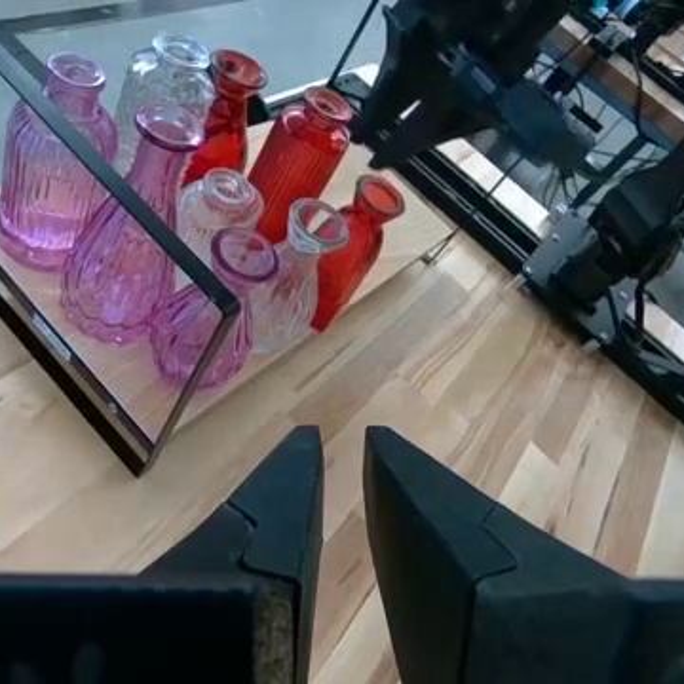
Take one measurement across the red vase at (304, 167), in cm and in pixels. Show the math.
True size ≈ 4.9 cm
Edges: (264, 146), (328, 180)
Size in the image = √((328 - 264)² + (180 - 146)²) = 72 px
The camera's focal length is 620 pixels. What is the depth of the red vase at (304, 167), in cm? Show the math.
Depth = focal length · true size / size in the image = 620 · 4.9 / 72 = 42.2 cm
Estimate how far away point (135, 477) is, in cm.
38.9
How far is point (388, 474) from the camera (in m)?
0.09
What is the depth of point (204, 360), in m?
0.29
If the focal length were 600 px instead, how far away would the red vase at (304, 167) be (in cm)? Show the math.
Depth = focal length · true size / size in the image = 600 · 4.9 / 72 = 40.8 cm
